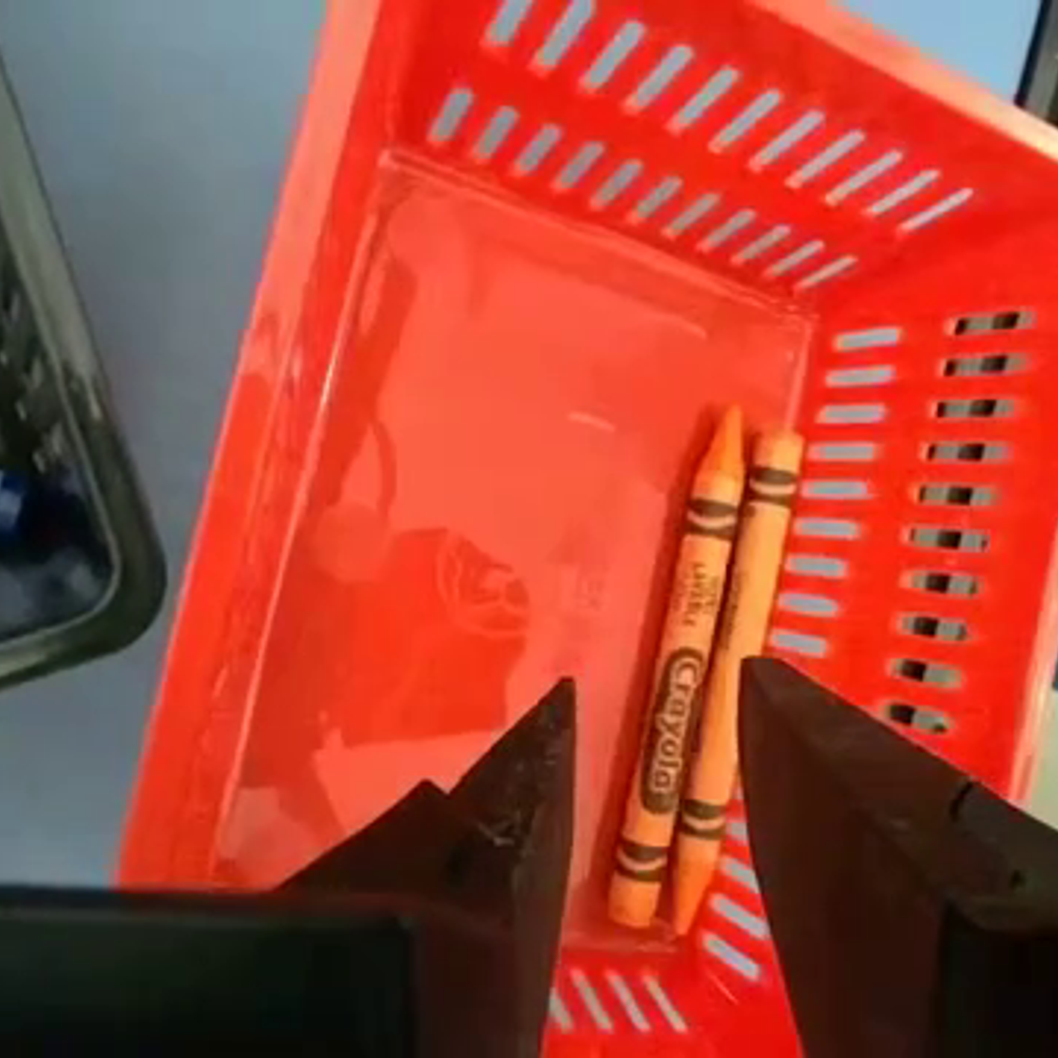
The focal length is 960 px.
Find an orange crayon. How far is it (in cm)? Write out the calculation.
Pixel: (709, 524)
Opposite edges: (629, 923), (734, 410)
Span in pixels = √((734 − 629)² + (923 − 410)²) = 524 px
Actual span ≈ 9.4 cm
Distance = focal length × actual span ÷ span in pixels = 960 × 9.4 ÷ 524 = 17.2 cm
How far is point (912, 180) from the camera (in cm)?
13.9
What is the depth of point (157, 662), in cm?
14.5
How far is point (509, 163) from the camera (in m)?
0.148
